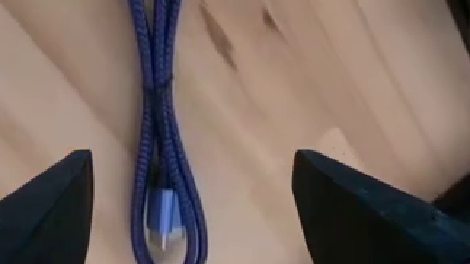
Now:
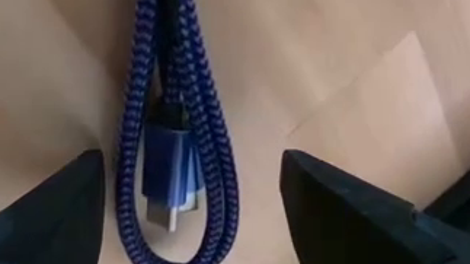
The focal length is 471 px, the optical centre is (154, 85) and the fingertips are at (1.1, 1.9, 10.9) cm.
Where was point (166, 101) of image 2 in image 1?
[160, 172]
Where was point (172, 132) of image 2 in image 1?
[163, 190]
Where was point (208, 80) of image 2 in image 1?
[183, 160]
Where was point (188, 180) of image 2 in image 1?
[173, 219]
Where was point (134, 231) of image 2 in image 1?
[142, 248]
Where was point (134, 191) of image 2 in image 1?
[143, 225]
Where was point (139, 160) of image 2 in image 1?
[145, 206]
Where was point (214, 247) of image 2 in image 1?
out of view
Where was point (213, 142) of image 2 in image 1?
[187, 196]
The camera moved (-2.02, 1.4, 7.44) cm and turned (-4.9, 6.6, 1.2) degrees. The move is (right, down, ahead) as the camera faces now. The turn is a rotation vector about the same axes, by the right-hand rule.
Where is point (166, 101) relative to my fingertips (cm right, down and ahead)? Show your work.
In image 1: (160, 172)
Lens distortion: small
Corrected for the turn = (160, 172) rotated by (4.9, -6.6, -1.2) degrees = (107, 132)
Shift in x = 107 − 166 = -59 px
Pixels from centre = 107 − 154 = -47 px
Depth = (focal length × move right − pixels from centre × move ahead) / shift = (471 × (-2.02) − (-47) × 7.44) / (-59) = (-951.42 − (-349.68)) / (-59) = -601.74 / (-59) = 10.2 cm
Right of the camera = (x − centre x) × depth / focal length = (166 − 154) × 10.2 / 471 = 0.3 cm
Down from the camera = (y − centre y) × depth / focal length = (101 − 85) × 10.2 / 471 = 0.3 cm
Offset = (right, down, depth) − fingertips = (0.3, 0.3, 10.2) − (1.1, 1.9, 10.9) = (-0.8, -1.6, -0.7) cm
Would closing now pinch that exact spot? maybe
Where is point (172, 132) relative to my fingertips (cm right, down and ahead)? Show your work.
In image 1: (163, 190)
Lens distortion: small
Corrected for the turn = (163, 190) rotated by (4.9, -6.6, -1.2) degrees = (111, 149)
Shift in x = 111 − 172 = -61 px
Pixels from centre = 111 − 154 = -43 px
Depth = (focal length × move right − pixels from centre × move ahead) / shift = (471 × (-2.02) − (-43) × 7.44) / (-61) = (-951.42 − (-319.92)) / (-61) = -631.5 / (-61) = 10.4 cm
Right of the camera = (x − centre x) × depth / focal length = (172 − 154) × 10.4 / 471 = 0.4 cm
Down from the camera = (y − centre y) × depth / focal length = (132 − 85) × 10.4 / 471 = 1.0 cm
Offset = (right, down, depth) − fingertips = (0.4, 1.0, 10.4) − (1.1, 1.9, 10.9) = (-0.7, -0.9, -0.5) cm
Would closing now pinch that exact spot? maybe
